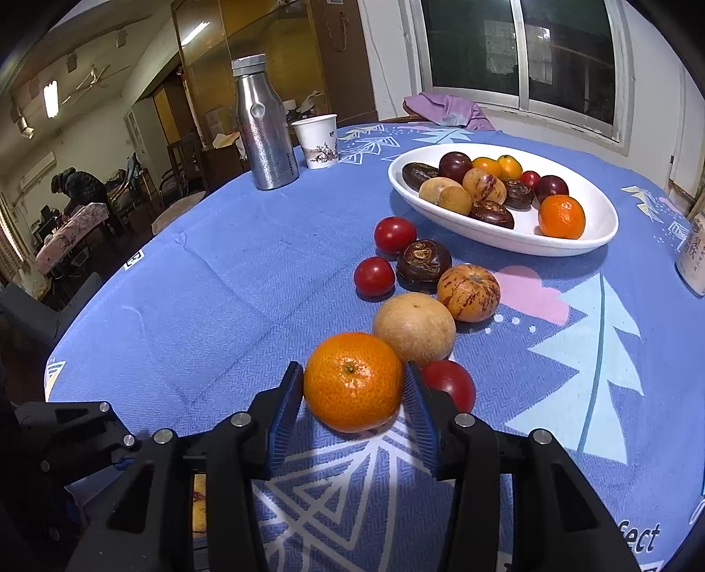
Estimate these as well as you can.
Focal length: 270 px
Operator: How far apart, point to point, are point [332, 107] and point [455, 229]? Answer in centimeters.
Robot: About 118 centimetres.
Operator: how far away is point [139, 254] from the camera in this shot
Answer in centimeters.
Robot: About 30 centimetres.
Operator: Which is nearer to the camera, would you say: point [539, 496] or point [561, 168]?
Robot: Point [539, 496].
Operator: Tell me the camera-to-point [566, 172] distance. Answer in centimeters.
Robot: About 24 centimetres.
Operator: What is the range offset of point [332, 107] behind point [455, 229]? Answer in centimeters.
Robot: About 82 centimetres.
